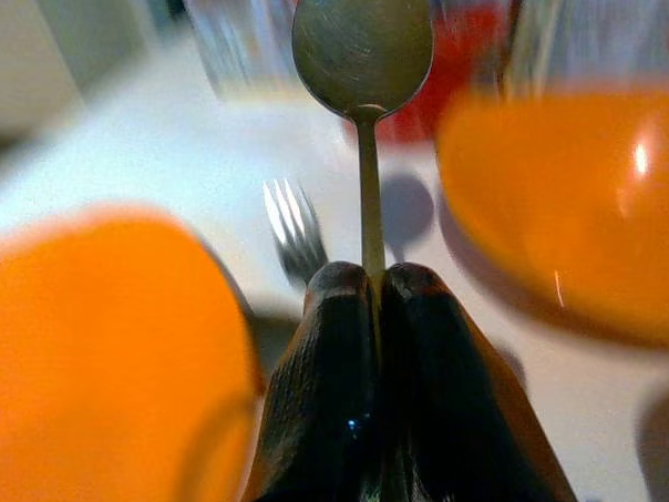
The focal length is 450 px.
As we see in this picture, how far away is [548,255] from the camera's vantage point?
9.15 inches

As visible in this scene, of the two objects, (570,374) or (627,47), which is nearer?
(570,374)

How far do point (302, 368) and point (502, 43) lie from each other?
0.31 m

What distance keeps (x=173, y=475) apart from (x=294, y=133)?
0.904 ft

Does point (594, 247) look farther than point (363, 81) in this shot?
Yes

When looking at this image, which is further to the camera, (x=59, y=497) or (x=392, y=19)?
(x=59, y=497)

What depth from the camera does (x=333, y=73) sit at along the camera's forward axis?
0.428 ft

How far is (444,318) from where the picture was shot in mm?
71

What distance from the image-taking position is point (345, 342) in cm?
6.6

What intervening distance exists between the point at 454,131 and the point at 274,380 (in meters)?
0.20

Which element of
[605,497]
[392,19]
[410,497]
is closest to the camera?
[410,497]

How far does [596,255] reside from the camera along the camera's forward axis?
0.23 m

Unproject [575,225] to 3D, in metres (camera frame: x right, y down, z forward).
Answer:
(0.131, -0.014, 0.242)

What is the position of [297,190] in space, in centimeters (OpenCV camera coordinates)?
(-2.5, -4.2, 30.9)

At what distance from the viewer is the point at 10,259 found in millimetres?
253

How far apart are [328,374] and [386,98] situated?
0.302 ft

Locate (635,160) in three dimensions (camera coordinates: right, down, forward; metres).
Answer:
(0.166, -0.050, 0.246)

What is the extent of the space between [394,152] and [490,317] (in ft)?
0.51

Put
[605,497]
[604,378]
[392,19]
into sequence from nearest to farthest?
[392,19] < [605,497] < [604,378]

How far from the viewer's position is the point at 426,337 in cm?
6.7

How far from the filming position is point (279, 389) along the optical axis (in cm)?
6.5

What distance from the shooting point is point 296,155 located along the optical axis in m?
0.35

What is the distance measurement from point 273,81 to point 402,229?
8.06 inches
